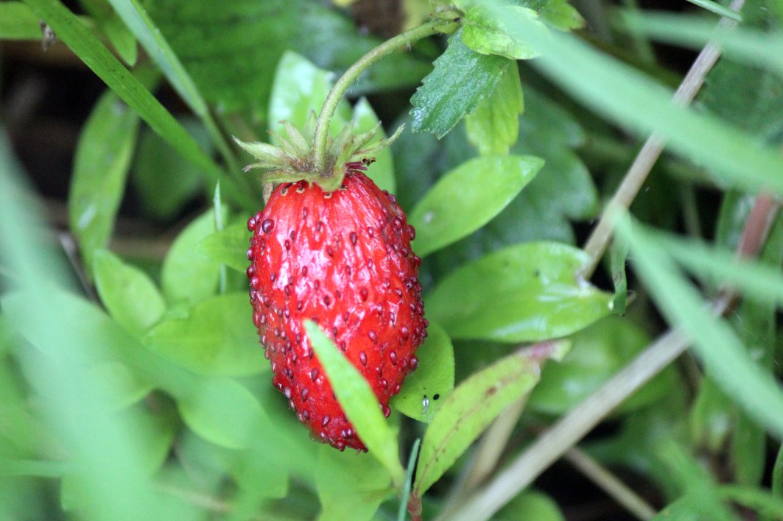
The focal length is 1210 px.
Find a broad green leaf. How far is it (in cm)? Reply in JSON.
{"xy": [518, 295], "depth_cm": 9.8}
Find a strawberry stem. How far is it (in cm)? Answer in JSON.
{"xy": [358, 71], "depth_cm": 8.5}
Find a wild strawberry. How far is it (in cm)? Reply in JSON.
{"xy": [334, 291], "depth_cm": 8.4}
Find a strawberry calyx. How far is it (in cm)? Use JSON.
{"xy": [304, 157], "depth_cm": 8.6}
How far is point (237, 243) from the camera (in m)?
0.093
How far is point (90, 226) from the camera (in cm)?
11.0
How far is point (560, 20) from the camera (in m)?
0.089
